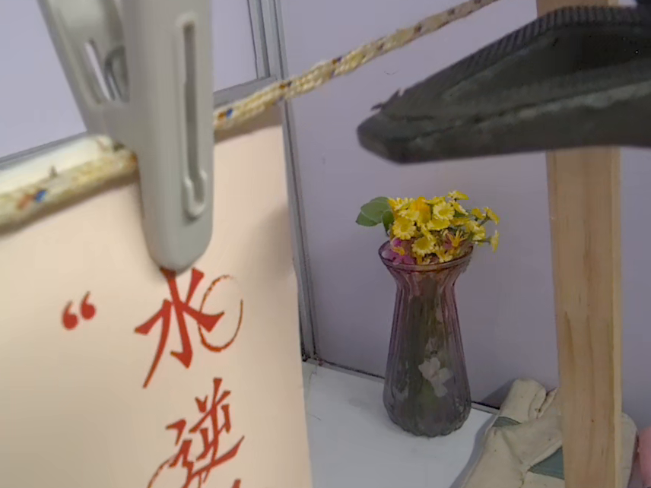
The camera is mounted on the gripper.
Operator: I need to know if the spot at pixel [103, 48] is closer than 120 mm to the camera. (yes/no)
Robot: Yes.
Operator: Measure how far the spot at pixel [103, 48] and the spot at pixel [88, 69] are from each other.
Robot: 4 mm.
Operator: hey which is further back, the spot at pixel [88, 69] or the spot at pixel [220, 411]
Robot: The spot at pixel [220, 411].
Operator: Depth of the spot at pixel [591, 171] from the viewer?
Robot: 272 mm.
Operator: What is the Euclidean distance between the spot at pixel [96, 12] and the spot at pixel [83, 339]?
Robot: 51 mm.
